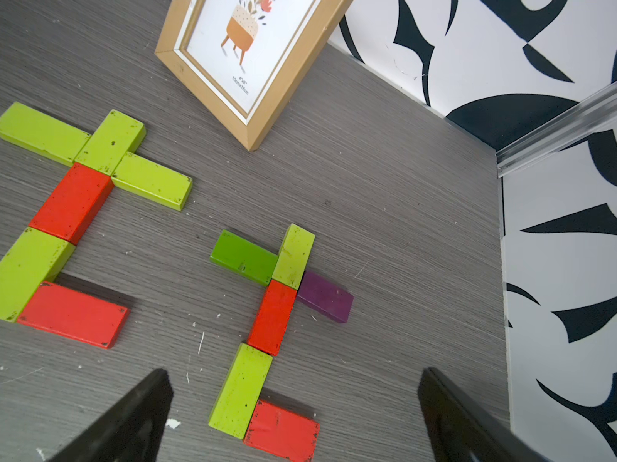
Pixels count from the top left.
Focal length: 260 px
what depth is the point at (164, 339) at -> about 21.1 centimeters
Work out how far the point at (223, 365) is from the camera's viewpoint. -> about 22.0 centimeters
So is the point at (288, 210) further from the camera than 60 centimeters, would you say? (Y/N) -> N
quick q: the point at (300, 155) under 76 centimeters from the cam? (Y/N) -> Y
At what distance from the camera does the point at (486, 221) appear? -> about 41.9 centimeters
